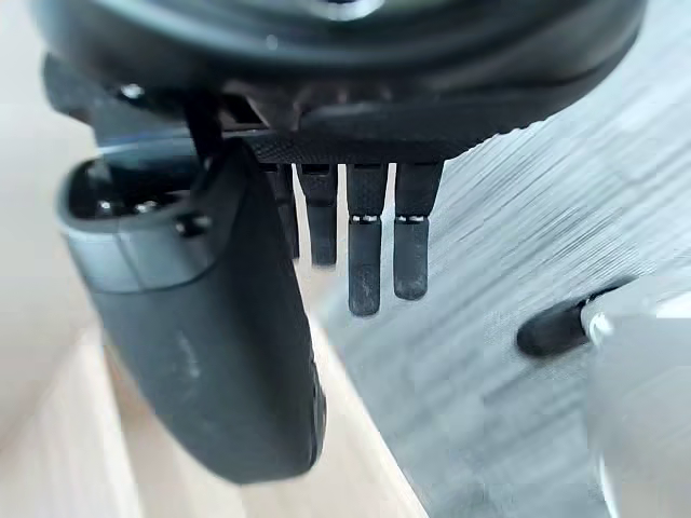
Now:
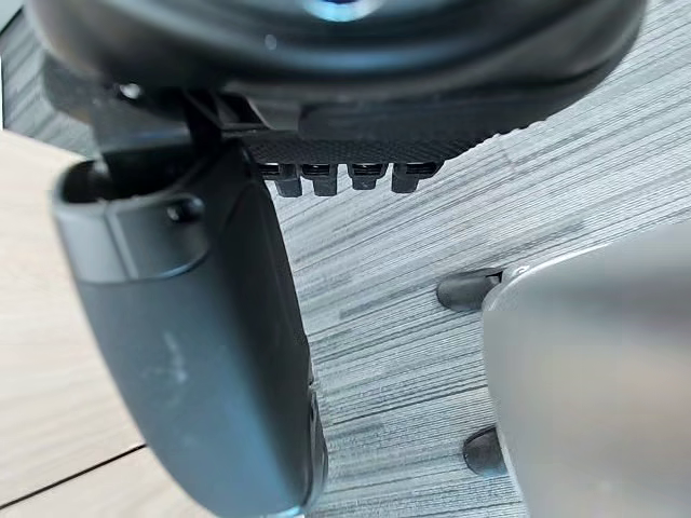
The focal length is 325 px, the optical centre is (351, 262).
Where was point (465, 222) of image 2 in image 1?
[602, 259]
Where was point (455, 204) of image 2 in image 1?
[580, 242]
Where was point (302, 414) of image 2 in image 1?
on the gripper
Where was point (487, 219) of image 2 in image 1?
[628, 249]
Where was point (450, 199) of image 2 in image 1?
[572, 237]
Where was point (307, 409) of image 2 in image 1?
on the gripper
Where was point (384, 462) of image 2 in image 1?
out of view
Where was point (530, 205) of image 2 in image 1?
[677, 222]
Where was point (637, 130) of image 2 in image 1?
out of view
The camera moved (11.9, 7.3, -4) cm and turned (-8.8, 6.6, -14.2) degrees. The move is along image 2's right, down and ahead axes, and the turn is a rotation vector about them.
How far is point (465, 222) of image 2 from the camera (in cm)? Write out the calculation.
Match in image 1: (602, 259)
Lens distortion: small
With the camera's turn undone = (602, 259) rotated by (8.8, -6.6, 14.2) degrees = (547, 264)
Disparity in x = 547 − 465 = 82 px
Pixels from centre = 547 − 351 = 196 px
Depth = (focal length × move right − pixels from centre × move ahead) / disparity = (325 × 11.9 − 196 × (-4)) / 82 = (3867.5 − (-784)) / 82 = 4651.5 / 82 = 56.7 cm
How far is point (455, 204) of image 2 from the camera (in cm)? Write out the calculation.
Match in image 1: (580, 242)
Lens distortion: small
With the camera's turn undone = (580, 242) rotated by (8.8, -6.6, 14.2) degrees = (534, 244)
Disparity in x = 534 − 455 = 79 px
Pixels from centre = 534 − 351 = 183 px
Depth = (focal length × move right − pixels from centre × move ahead) / disparity = (325 × 11.9 − 183 × (-4)) / 79 = (3867.5 − (-732)) / 79 = 4599.5 / 79 = 58.2 cm
